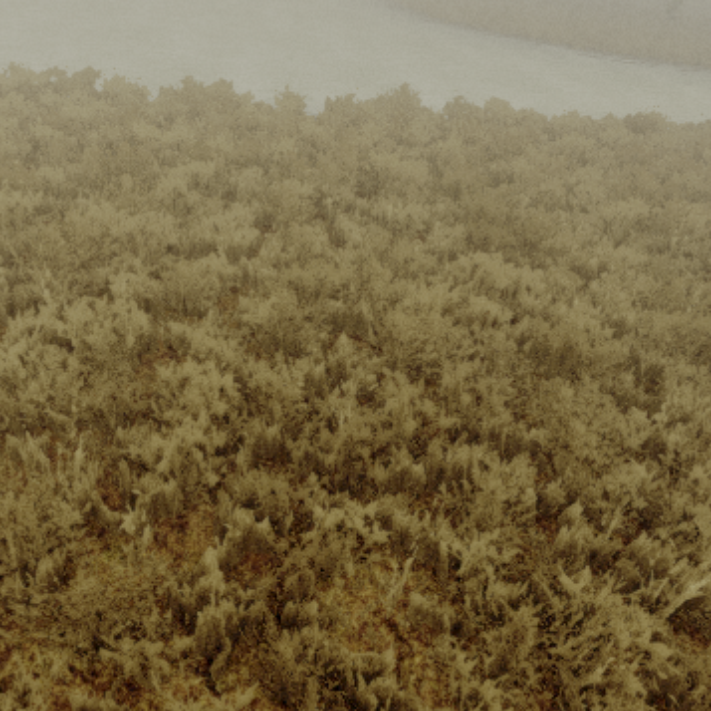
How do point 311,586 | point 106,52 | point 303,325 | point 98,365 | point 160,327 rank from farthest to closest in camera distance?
1. point 106,52
2. point 303,325
3. point 160,327
4. point 98,365
5. point 311,586

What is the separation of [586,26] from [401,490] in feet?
93.1

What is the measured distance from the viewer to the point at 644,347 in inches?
261

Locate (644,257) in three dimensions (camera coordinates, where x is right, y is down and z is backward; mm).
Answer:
(3473, -1216, -7951)

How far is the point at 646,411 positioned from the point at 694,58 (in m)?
25.4

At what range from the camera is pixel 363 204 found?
28.3 feet

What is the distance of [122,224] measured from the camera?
6362 mm

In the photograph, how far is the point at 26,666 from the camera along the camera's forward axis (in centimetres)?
340

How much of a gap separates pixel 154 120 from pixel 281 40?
40.9 feet

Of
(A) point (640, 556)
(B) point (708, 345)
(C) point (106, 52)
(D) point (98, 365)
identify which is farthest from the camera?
(C) point (106, 52)

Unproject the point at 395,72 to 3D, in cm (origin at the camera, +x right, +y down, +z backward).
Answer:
(116, -859, -1890)

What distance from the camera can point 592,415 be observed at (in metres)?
5.37

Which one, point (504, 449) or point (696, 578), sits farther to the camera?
point (504, 449)

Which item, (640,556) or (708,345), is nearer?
(640,556)

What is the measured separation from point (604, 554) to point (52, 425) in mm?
4013

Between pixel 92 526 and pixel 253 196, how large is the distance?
5.49 m

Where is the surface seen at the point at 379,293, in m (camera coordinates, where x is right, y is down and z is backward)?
(0.23, -0.65, -6.55)

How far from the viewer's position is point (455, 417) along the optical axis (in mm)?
5207

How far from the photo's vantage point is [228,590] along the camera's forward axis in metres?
3.69

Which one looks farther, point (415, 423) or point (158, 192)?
point (158, 192)

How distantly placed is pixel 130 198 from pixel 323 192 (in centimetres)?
266

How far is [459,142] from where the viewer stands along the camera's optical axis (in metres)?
10.3

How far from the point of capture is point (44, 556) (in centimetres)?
367
